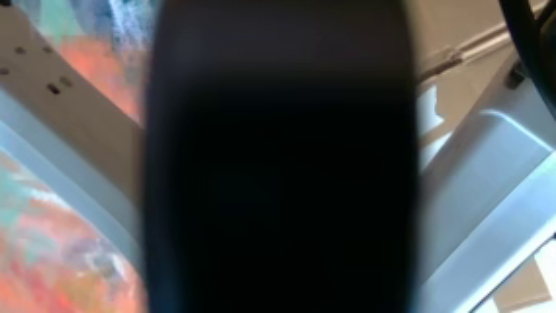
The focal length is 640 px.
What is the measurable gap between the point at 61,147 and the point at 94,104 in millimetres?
38

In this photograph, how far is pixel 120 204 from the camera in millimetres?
345

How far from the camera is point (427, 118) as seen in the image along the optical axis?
894 millimetres

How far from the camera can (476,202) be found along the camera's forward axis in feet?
0.85

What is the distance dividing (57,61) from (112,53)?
671mm

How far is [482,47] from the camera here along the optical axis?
832 mm

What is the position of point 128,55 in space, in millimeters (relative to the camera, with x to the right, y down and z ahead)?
(-235, -156, 1020)

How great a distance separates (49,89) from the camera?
0.36 m

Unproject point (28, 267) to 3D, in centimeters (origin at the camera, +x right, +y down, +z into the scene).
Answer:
(-55.6, 24.7, 140.1)

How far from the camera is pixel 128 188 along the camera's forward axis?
349 millimetres

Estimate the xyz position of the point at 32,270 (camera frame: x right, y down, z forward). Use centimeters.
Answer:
(-54.9, 25.6, 140.4)

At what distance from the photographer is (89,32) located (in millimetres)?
1025

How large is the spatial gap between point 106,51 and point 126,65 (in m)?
0.04

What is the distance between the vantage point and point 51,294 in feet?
4.63

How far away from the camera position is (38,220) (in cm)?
132.7
